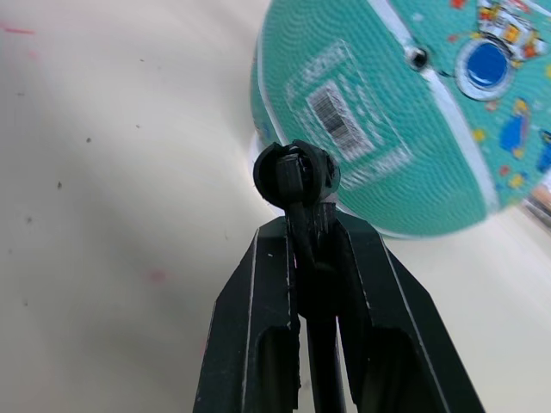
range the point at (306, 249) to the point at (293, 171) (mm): 19
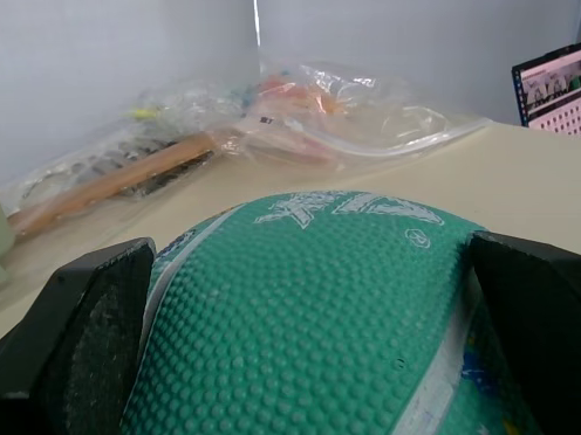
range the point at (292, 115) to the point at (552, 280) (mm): 529
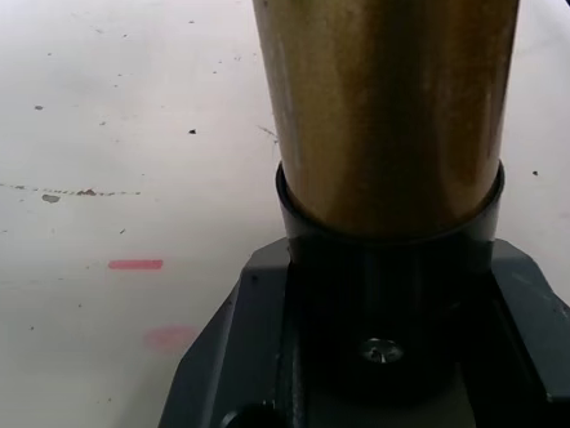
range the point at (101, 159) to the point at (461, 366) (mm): 99
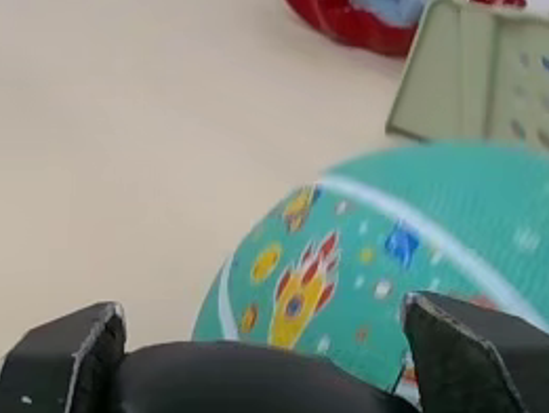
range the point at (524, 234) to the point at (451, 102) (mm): 379
